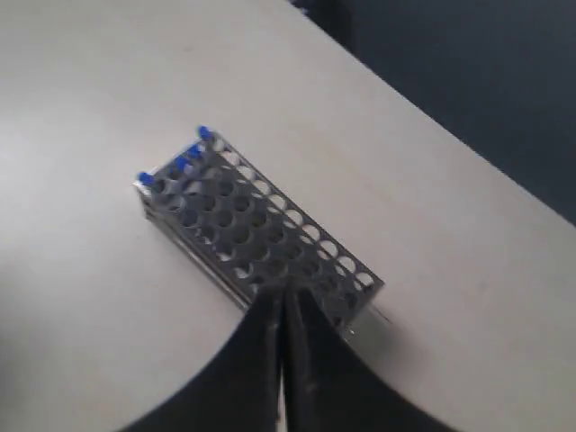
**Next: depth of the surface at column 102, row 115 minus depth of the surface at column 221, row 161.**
That's about 10.0 cm.

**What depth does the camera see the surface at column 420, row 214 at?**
Depth: 62.2 cm.

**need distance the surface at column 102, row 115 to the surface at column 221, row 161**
Around 21.4 cm.

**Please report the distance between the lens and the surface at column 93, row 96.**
61.6 cm, roughly.

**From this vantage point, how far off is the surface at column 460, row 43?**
Approximately 94.6 cm.

